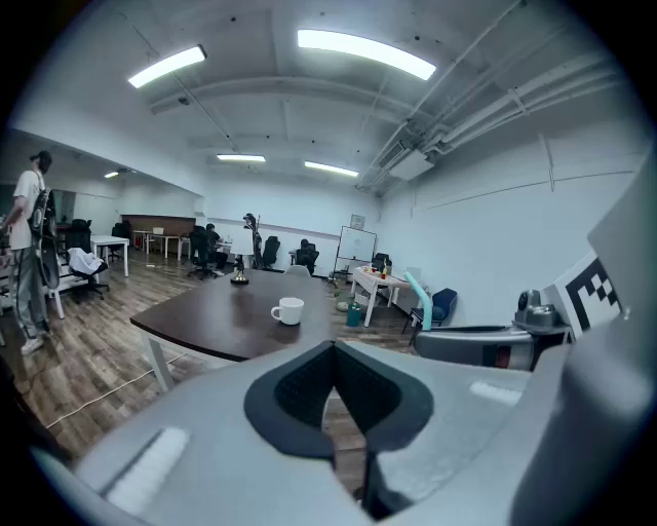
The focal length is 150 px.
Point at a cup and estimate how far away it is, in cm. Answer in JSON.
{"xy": [291, 307], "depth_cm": 57.1}
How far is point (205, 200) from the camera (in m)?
3.870
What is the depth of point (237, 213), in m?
4.074
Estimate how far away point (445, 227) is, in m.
2.114
